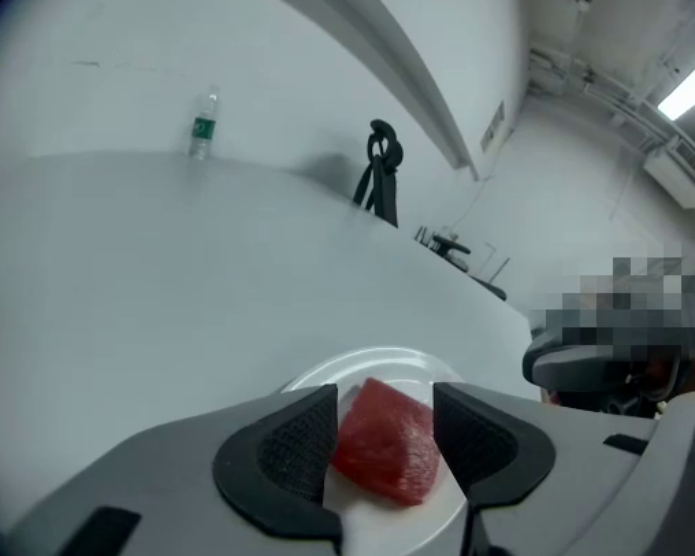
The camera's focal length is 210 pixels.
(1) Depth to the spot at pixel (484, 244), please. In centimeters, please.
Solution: 241.9 cm
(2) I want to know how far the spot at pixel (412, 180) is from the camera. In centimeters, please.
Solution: 155.2 cm
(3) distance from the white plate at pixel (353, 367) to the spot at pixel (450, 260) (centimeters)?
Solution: 241.2 cm
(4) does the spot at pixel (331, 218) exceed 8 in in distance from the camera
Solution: yes
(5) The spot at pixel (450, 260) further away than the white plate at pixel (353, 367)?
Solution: yes
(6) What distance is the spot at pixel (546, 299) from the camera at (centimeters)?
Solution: 195.9 cm
